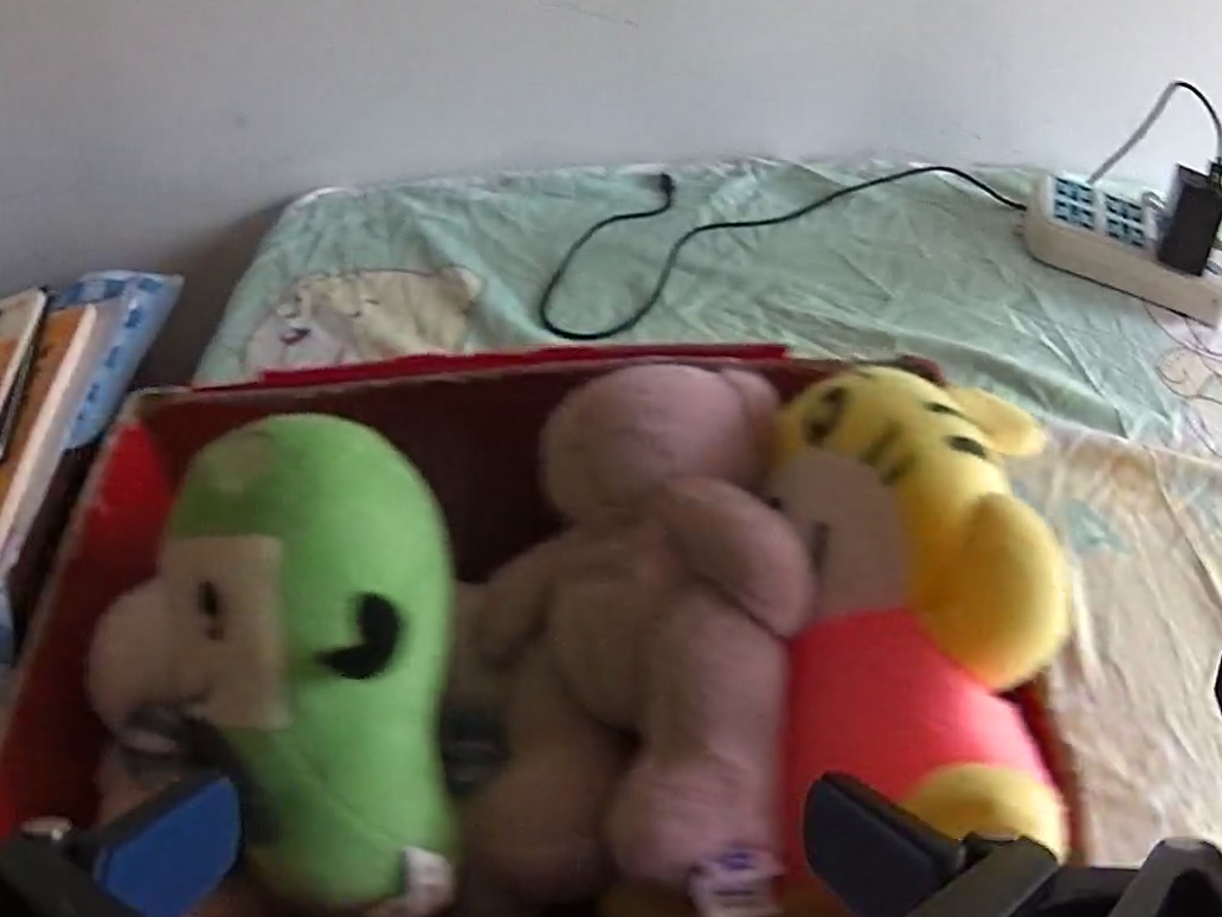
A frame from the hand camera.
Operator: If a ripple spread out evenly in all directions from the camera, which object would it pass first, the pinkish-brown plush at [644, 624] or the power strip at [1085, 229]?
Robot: The pinkish-brown plush
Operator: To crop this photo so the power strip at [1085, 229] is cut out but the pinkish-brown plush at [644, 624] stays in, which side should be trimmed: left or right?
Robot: Right
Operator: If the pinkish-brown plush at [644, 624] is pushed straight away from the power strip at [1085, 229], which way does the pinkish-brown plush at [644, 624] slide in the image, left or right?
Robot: Left
